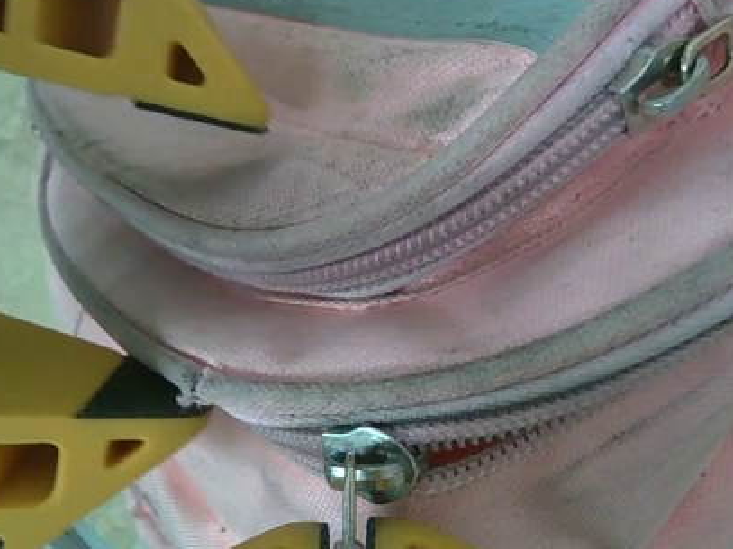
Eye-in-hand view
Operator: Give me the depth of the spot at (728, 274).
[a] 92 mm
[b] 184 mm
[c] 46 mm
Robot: a
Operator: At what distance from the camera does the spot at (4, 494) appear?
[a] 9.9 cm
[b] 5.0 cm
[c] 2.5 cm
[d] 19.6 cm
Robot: a
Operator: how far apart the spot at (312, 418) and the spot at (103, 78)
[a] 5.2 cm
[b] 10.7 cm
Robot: a
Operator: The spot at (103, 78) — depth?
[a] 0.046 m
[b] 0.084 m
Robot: b
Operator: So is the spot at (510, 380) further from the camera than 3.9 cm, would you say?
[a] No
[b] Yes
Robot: b
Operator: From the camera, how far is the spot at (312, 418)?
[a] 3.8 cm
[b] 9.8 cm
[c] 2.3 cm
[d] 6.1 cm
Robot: b
